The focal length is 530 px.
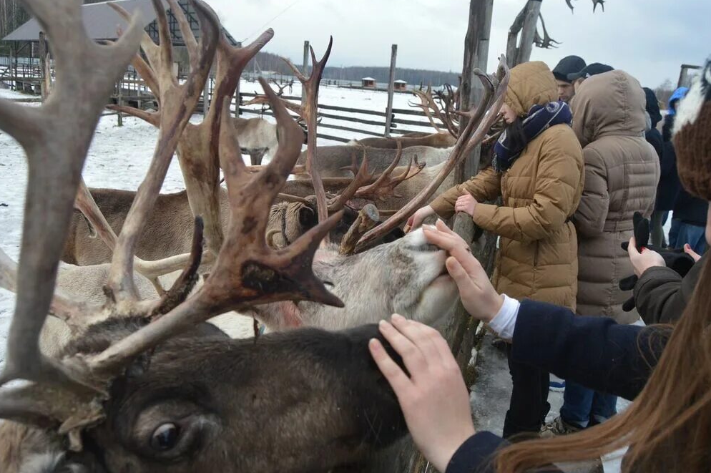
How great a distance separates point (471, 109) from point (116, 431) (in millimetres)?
3437

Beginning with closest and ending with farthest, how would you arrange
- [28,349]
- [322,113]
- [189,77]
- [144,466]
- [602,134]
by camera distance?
[28,349] < [144,466] < [189,77] < [602,134] < [322,113]

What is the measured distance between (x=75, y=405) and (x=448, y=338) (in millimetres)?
1825

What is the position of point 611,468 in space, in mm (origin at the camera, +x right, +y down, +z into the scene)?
(1500, 1355, 3075)

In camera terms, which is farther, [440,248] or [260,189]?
[440,248]

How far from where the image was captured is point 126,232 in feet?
6.04

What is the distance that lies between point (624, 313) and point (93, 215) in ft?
9.83

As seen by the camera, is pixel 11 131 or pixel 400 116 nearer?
pixel 11 131

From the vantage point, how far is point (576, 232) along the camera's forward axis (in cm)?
307

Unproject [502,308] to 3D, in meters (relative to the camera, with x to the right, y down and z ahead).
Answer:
(0.48, 0.23, 1.70)

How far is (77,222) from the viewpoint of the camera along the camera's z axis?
472 cm

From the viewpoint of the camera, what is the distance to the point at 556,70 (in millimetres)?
5417

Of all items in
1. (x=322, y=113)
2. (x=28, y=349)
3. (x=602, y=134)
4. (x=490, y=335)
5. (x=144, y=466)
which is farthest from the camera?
(x=322, y=113)

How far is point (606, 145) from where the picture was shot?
119 inches

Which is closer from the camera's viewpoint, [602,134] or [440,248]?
[440,248]

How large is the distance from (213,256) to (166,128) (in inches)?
26.6

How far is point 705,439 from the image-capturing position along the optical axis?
38.2 inches

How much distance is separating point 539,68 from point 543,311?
1.77m

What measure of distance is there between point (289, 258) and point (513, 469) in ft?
2.31

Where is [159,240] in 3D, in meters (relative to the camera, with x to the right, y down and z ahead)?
(-1.71, 0.04, 4.61)

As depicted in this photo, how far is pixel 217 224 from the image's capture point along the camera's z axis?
7.30 ft

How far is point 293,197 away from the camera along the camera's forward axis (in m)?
3.93

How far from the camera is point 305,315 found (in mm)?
2547
